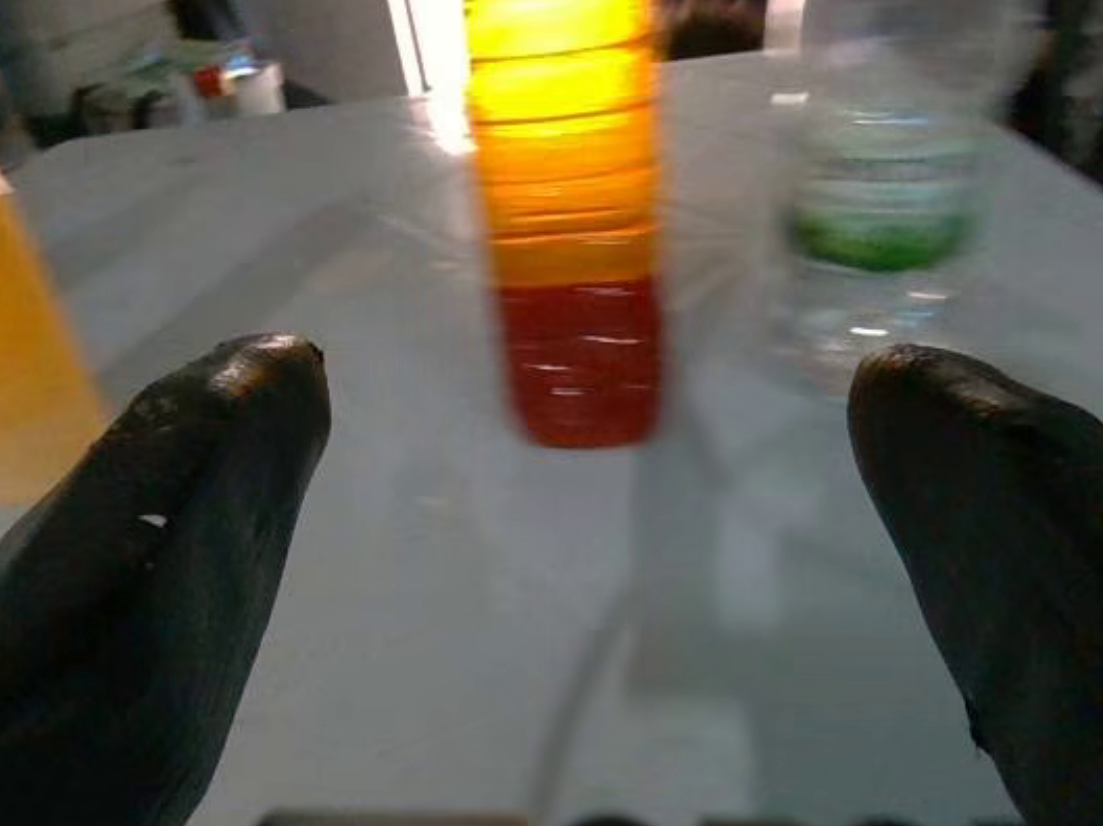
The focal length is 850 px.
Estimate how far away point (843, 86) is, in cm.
23.9
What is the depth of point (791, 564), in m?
0.223
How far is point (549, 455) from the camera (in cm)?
28.0
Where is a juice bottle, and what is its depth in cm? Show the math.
Position in the image: (561, 90)
Opposite edges: (475, 139), (656, 135)
Apparent size = sqrt((656 - 475)^2 + (139 - 135)^2) = 181 px
Real size ≈ 5.1 cm
Distance = focal length * real size / apparent size = 850 * 5.1 / 181 = 24.0 cm
